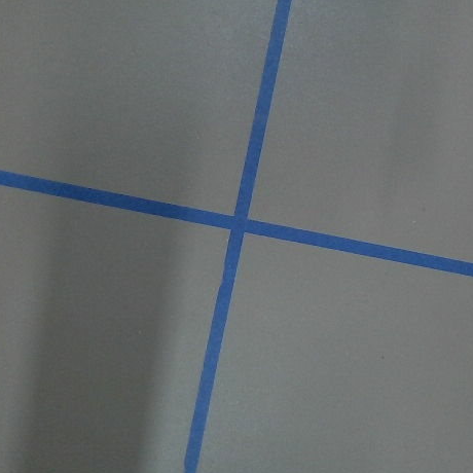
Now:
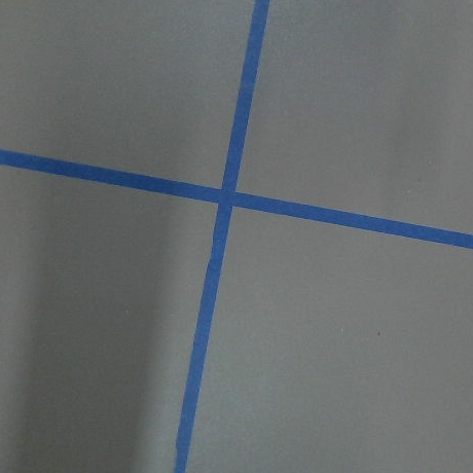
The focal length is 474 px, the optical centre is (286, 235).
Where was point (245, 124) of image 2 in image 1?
[257, 154]
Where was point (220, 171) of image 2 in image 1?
[233, 198]
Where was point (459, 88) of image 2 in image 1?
[463, 122]
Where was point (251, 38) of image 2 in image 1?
[265, 72]
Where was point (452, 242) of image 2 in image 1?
[455, 269]
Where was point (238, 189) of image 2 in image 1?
[250, 216]
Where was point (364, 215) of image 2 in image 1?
[370, 242]
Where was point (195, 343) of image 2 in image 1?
[205, 364]
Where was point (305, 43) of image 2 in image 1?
[317, 77]
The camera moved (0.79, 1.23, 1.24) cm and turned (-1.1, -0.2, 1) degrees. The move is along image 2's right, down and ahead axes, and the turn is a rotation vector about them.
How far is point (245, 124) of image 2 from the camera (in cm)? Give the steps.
Match in image 1: (257, 154)
Lens distortion: small
Without the rotation = (257, 154) rotated by (1.1, 0.2, -1) degrees = (257, 145)
Shift in y = 145 - 124 = 21 px
Pixels from centre = 145 - 235 = -90 px
Depth = (focal length * move down - pixels from centre * move ahead) / shift = (474 * 1.23 - (-90) * 1.24) / 21 = (583.02 - (-111.6)) / 21 = 694.62 / 21 = 33.1 cm
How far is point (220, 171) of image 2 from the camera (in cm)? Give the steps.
Match in image 1: (233, 198)
Lens distortion: small
Without the rotation = (233, 198) rotated by (1.1, 0.2, -1) degrees = (234, 190)
Shift in y = 190 - 171 = 19 px
Pixels from centre = 190 - 235 = -45 px
Depth = (focal length * move down - pixels from centre * move ahead) / shift = (474 * 1.23 - (-45) * 1.24) / 19 = (583.02 - (-55.8)) / 19 = 638.82 / 19 = 33.6 cm
